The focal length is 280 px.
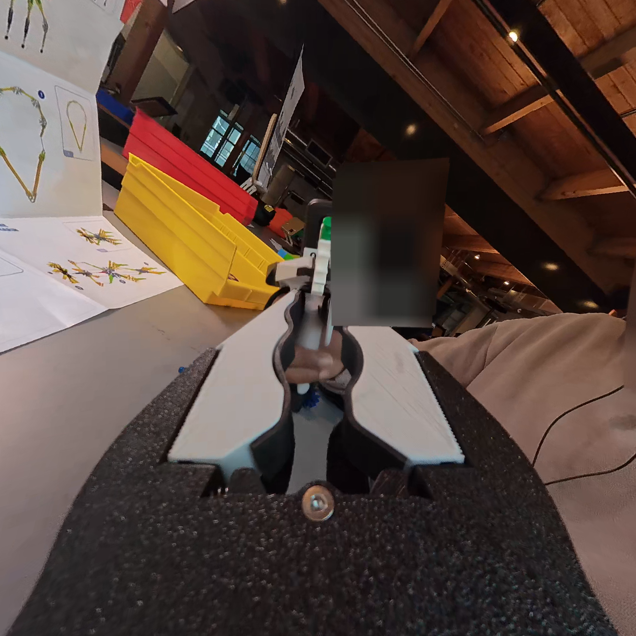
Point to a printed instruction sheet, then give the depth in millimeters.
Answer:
[43, 268], 268 millimeters

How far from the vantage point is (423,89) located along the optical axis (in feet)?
11.24

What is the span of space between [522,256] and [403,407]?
519.5 cm

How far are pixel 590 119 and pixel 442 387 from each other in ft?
11.60

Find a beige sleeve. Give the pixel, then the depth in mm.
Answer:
(514, 352), 369 mm

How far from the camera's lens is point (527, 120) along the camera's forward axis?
3267mm

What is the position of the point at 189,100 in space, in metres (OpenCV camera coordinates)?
(-2.175, -3.674, 4.926)

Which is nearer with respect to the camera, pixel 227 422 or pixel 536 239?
pixel 227 422

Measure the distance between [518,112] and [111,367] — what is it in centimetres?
402.5

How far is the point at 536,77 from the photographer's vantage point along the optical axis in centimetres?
230.2

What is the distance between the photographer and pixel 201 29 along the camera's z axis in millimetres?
4460

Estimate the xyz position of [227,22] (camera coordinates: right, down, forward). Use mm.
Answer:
(-1315, -4290, 4260)

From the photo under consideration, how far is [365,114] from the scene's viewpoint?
3631 millimetres

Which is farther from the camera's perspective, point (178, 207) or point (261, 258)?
point (261, 258)

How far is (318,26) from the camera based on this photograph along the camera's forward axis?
329.6cm

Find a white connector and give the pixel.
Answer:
(322, 265)

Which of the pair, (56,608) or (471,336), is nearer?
(56,608)

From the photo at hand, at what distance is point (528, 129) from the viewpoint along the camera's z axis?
335.0 centimetres

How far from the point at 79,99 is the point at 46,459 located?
0.41m

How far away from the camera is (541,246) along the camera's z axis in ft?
13.36
